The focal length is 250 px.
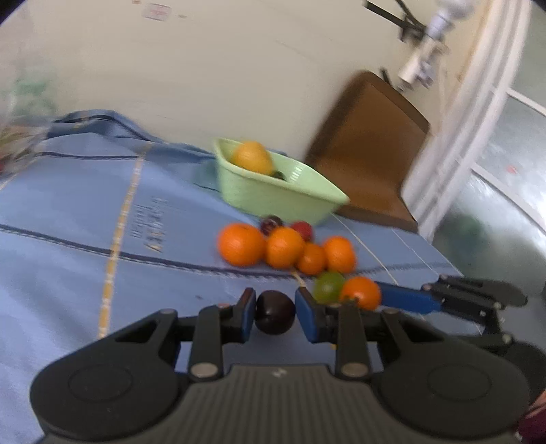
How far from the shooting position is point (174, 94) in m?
0.324

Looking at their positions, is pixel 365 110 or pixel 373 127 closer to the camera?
pixel 365 110

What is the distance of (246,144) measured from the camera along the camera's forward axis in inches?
14.20

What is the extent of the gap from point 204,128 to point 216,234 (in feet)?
0.779

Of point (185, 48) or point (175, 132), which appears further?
point (175, 132)

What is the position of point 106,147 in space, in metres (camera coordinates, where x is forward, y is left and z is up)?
(0.266, 0.229, 0.117)

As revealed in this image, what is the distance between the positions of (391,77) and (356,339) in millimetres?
583

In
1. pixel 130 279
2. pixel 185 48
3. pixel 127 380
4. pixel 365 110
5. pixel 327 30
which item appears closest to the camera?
pixel 127 380

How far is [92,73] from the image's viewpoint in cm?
23.7

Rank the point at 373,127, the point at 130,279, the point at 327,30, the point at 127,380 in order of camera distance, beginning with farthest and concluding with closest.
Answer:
the point at 373,127 > the point at 327,30 > the point at 130,279 > the point at 127,380

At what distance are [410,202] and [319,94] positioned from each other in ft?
1.569

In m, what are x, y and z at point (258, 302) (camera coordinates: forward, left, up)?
(0.149, 0.012, -0.040)

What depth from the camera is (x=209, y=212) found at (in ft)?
0.864

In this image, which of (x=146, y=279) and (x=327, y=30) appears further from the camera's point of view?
(x=327, y=30)

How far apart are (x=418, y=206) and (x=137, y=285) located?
0.786 m

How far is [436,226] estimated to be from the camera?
650 millimetres

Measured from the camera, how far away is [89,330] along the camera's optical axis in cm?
10.7

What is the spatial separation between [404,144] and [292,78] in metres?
0.354

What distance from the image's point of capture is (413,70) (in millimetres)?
414

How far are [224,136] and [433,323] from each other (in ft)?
1.395

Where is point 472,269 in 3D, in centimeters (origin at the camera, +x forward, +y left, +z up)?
(56.0, -54.1, -9.6)

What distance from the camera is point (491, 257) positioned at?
0.510 meters

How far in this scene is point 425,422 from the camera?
1.42 inches
